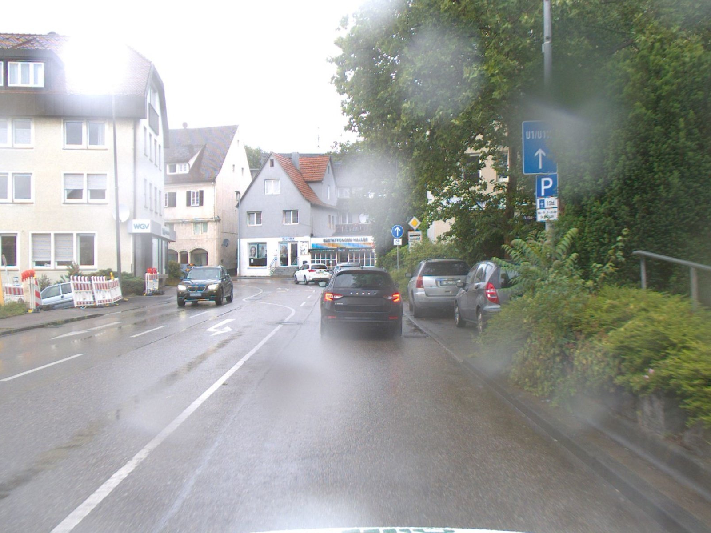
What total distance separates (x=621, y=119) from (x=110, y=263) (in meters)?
33.1

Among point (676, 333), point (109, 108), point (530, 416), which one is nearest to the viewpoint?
point (676, 333)

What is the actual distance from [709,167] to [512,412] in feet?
13.3

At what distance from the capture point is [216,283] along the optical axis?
94.3ft

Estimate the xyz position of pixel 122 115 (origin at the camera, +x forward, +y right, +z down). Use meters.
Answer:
(38.00, -12.30, -7.64)

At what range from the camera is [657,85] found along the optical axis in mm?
8872

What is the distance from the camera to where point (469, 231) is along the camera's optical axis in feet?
89.0

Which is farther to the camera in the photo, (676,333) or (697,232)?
(697,232)

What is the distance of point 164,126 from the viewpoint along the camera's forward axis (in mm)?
47450

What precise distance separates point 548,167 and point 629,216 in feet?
11.7

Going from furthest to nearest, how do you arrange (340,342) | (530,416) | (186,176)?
1. (186,176)
2. (340,342)
3. (530,416)

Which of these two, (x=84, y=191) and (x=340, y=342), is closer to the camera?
(x=340, y=342)

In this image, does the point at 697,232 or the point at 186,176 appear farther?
the point at 186,176

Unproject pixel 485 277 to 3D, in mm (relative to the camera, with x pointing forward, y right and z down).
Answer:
(12853, 2331, 189)

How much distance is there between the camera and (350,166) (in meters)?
50.7

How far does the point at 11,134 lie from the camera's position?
37.6m

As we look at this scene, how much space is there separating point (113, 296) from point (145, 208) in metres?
8.87

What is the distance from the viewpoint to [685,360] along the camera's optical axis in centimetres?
514

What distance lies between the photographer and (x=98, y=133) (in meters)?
42.8

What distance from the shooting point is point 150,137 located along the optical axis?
41.9 metres

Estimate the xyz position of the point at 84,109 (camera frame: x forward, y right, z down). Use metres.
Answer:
(37.73, -14.24, -7.83)

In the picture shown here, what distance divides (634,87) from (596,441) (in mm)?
5139

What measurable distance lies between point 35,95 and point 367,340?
30.4 metres
